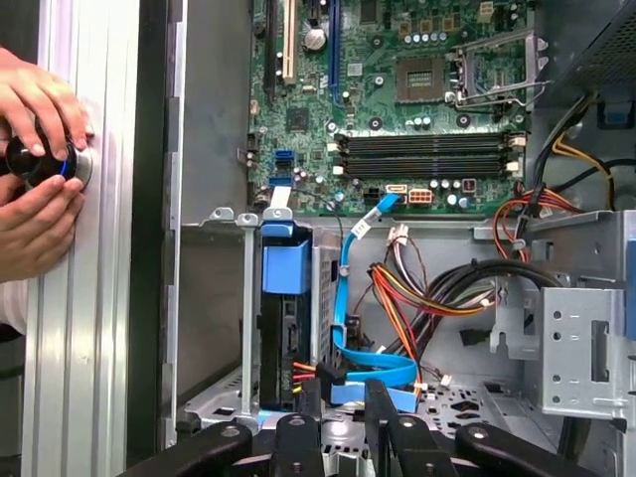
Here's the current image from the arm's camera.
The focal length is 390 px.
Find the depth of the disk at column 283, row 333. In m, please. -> The depth is 0.229 m.
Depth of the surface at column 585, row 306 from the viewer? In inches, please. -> Roughly 7.4 in.
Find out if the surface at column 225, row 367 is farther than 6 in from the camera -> yep
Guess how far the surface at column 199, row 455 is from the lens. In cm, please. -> Estimated at 9.3 cm.
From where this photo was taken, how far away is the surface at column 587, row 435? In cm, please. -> It's 20.2 cm away.
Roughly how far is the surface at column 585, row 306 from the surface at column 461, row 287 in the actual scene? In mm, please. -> My estimate is 127 mm.
